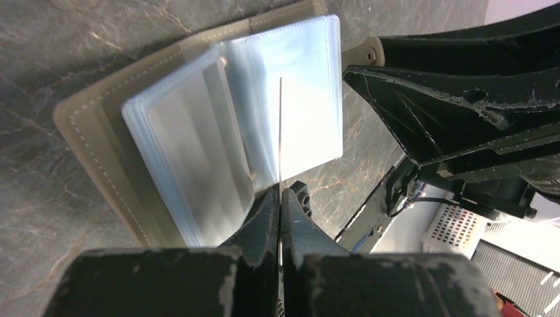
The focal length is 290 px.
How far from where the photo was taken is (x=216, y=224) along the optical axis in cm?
13.9

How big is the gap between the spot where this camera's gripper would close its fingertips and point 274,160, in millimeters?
39

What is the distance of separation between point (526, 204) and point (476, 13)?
31.0 centimetres

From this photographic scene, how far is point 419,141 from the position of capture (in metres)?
0.184

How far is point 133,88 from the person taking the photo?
97 mm

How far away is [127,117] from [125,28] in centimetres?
4.5

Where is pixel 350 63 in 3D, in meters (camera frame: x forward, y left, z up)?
(0.199, -0.046, 0.067)

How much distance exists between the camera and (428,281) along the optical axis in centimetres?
3.1

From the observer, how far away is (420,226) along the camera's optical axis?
67.2cm

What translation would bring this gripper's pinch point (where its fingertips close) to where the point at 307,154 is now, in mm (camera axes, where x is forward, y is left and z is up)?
(43, -17, 22)

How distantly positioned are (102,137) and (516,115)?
168mm

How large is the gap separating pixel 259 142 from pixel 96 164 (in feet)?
0.312

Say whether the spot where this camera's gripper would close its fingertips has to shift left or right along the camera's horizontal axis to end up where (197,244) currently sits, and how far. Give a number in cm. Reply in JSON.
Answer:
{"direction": "left", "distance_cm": 3.7}

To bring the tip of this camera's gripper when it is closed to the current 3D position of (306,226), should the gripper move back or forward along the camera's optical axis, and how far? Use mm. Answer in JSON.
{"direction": "back", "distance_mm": 56}

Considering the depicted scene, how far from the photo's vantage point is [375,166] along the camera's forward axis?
347mm

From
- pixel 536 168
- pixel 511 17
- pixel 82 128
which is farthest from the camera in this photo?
pixel 511 17

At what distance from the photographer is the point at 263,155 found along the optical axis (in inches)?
7.06

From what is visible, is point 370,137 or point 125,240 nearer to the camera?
point 125,240

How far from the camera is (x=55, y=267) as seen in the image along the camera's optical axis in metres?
0.120

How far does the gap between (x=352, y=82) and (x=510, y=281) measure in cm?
480.4

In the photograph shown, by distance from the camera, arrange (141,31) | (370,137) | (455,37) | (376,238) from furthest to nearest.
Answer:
(376,238) > (370,137) > (455,37) > (141,31)

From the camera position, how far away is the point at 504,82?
0.128 meters

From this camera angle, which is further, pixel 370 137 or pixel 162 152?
pixel 370 137

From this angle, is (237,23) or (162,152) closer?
(162,152)

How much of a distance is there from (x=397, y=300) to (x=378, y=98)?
0.169m

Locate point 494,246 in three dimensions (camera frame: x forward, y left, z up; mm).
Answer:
(3896, -2890, -1202)

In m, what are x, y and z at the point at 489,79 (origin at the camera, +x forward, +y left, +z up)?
(0.133, -0.096, 0.038)
